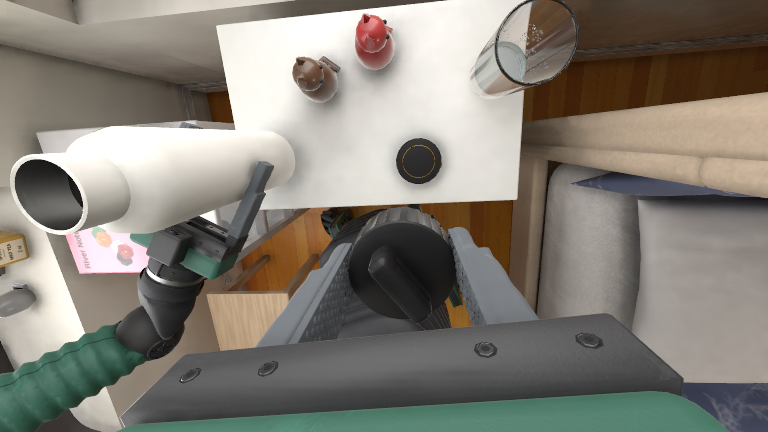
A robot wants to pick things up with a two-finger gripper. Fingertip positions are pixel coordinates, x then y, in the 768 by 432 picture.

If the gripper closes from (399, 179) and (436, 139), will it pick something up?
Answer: Yes

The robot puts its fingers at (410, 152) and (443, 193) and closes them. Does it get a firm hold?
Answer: No

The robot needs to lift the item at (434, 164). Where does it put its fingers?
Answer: [[393, 170], [444, 151]]

